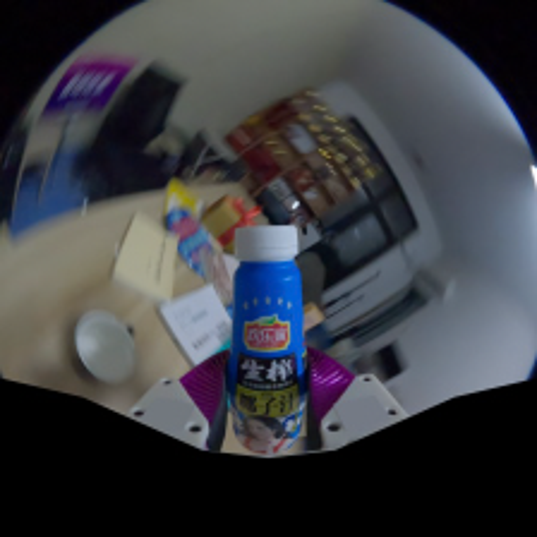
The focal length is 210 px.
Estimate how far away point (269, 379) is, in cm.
10.6
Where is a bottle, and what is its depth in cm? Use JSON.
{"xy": [264, 375], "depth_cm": 10.6}
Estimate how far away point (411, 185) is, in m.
2.875
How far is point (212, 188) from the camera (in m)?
1.038
